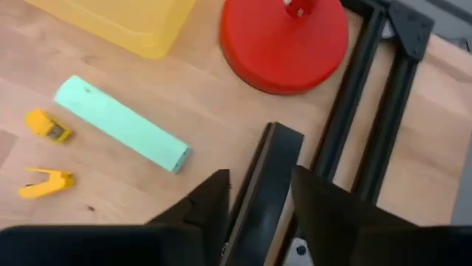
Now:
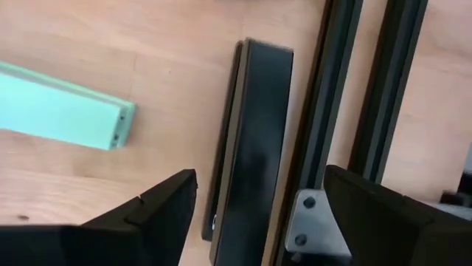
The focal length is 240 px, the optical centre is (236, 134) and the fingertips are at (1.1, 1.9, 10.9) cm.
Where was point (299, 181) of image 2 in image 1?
[295, 232]
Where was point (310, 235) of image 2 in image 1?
out of view
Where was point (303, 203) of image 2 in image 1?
[296, 249]
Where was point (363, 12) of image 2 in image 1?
[356, 119]
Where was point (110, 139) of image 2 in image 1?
[174, 165]
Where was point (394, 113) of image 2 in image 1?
[377, 189]
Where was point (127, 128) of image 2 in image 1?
[182, 163]
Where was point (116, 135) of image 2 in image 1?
[177, 164]
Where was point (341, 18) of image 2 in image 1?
[340, 120]
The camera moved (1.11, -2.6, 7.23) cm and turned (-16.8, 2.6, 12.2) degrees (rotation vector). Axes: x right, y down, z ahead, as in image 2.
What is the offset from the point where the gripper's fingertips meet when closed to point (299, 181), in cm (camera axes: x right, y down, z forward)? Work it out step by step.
Same point in image 1: (295, 232)
Lens distortion: small
Corrected for the turn = (295, 232) rotated by (16.8, -2.6, -12.2) degrees = (291, 144)
Shift in y = 144 − 181 = -37 px
Pixels from centre = 144 − 134 = 10 px
Depth = (focal length × move down − pixels from centre × move ahead) ÷ shift = (240 × (-2.6) − 10 × 7.23) ÷ (-37) = (-624 − 72.3) ÷ (-37) = -696.3 ÷ (-37) = 18.8 cm
Right of the camera = (x − centre x) × depth ÷ focal length = (299 − 236) × 18.8 ÷ 240 = 4.9 cm
Down from the camera = (y − centre y) × depth ÷ focal length = (181 − 134) × 18.8 ÷ 240 = 3.7 cm
Offset = (right, down, depth) − fingertips = (4.9, 3.7, 18.8) − (1.1, 1.9, 10.9) = (3.8, 1.8, 7.9) cm
Between the fingers? no
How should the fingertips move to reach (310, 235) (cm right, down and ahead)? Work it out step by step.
Same point in image 1: out of view, so can't triangulate
Depth by eye ≈ 19.2 cm
Right of the camera = (x − centre x) × depth ÷ focal length = (310 − 236) × 19.2 ÷ 240 = 5.9 cm
Down from the camera = (y − centre y) × depth ÷ focal length = (235 − 134) × 19.2 ÷ 240 = 8.1 cm
Offset = (right, down, depth) − fingertips = (5.9, 8.1, 19.2) − (1.1, 1.9, 10.9) = (4.8, 6.2, 8.3) cm
Between the fingers? no
